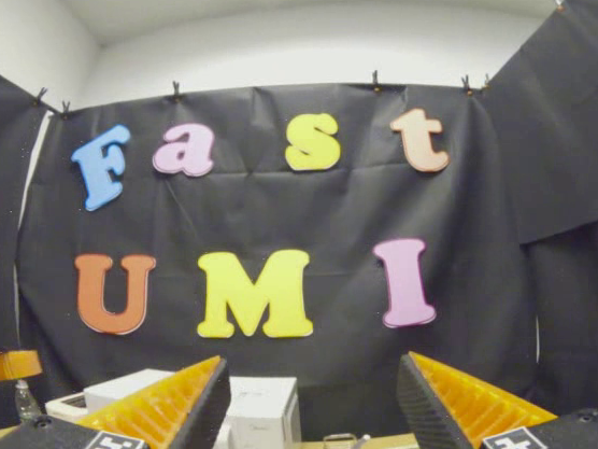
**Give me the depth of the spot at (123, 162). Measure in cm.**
113.8 centimeters.

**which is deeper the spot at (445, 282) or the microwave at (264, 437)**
The spot at (445, 282).

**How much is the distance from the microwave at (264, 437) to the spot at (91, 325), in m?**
0.751 meters.

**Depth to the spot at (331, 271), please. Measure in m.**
1.054 meters.

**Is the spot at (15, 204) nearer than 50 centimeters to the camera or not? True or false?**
False.

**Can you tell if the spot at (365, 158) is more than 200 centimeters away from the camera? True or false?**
False.

